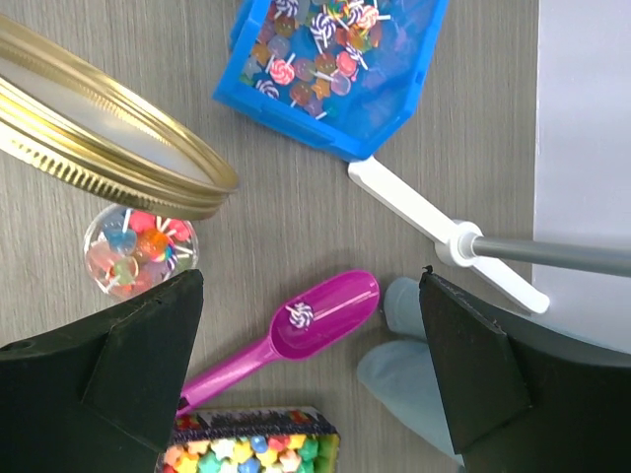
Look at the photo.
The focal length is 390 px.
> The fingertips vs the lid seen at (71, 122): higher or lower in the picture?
Lower.
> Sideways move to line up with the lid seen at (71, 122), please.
4.3 cm to the left.
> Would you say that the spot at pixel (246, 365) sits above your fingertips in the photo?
No.
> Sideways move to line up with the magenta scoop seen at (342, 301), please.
2.8 cm to the right.
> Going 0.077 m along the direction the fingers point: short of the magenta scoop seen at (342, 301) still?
Yes.
